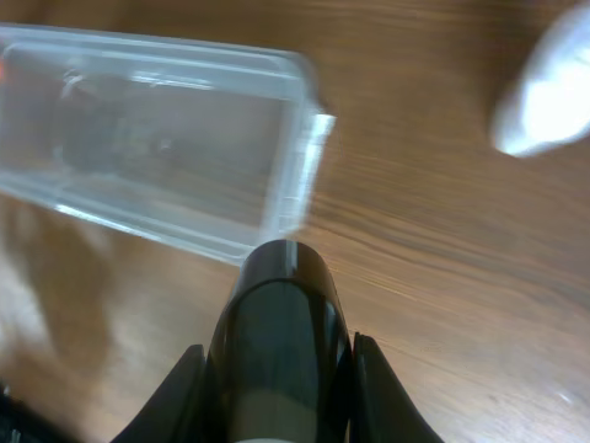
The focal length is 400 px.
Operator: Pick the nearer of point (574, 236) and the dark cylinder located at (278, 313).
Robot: The dark cylinder located at (278, 313).
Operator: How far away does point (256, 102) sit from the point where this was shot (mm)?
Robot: 345 millimetres.
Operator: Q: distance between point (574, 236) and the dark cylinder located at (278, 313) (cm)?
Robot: 27.5 centimetres.
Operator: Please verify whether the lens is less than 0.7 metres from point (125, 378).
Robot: Yes.
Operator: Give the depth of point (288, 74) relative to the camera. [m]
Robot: 0.239 metres.
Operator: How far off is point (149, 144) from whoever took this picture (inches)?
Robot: 15.0 inches.
